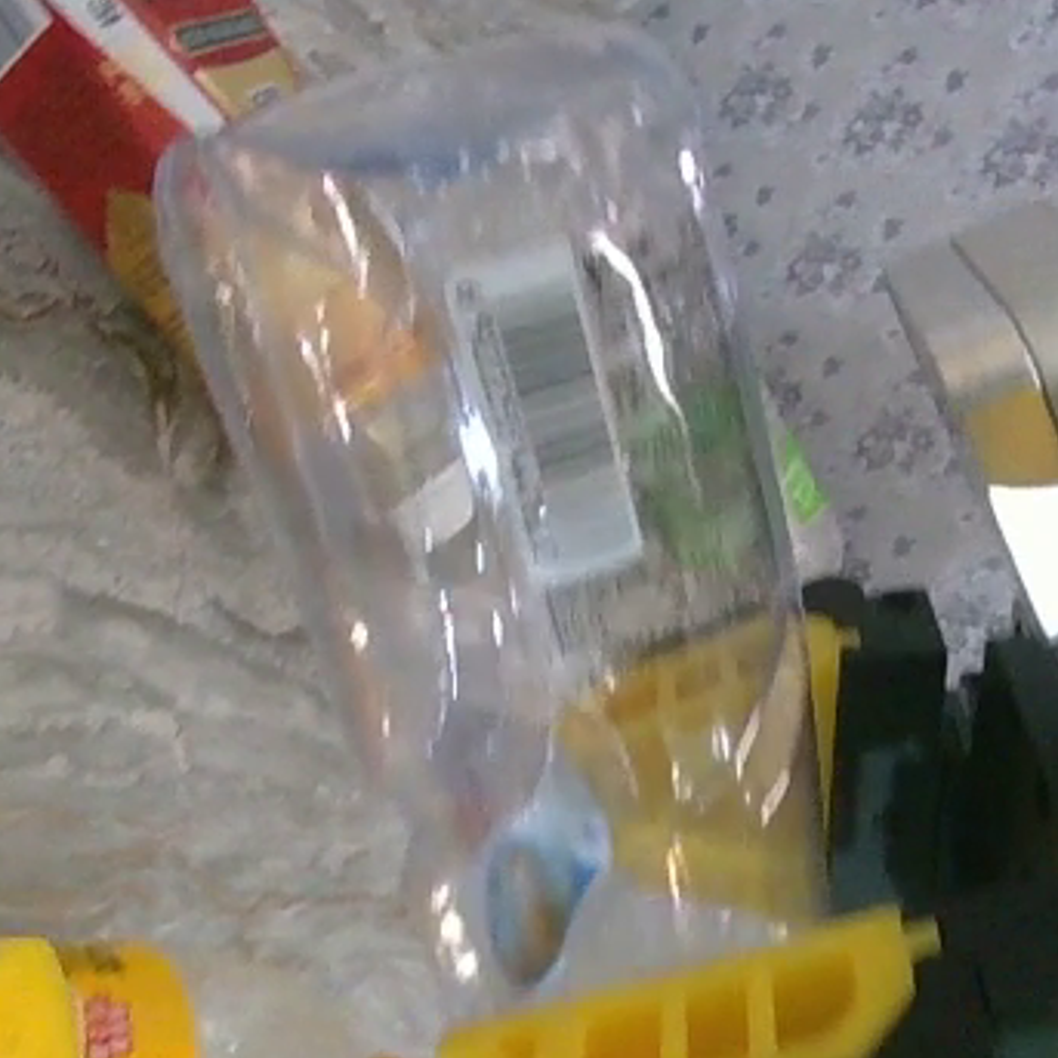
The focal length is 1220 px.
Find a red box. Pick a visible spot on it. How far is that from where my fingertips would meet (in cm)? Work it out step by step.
Where the fingertips would meet: pixel (670, 1009), depth ~ 9.3 cm
Red box: pixel (118, 13), depth ~ 28.0 cm
Ahead = object depth - fingertip depth = 28.0 - 9.3 = 18.7 cm
Right of the fingertips ~ -12.6 cm
Down from the fingertips ~ -16.1 cm
Total distance = sqrt(ahead**2 + right**2 + down**2) = sqrt(18.7**2 + (-12.6)**2 + (-16.1)**2) = 27.7 cm
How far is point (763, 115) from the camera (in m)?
0.742
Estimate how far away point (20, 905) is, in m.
0.251
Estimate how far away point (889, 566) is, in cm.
71.4
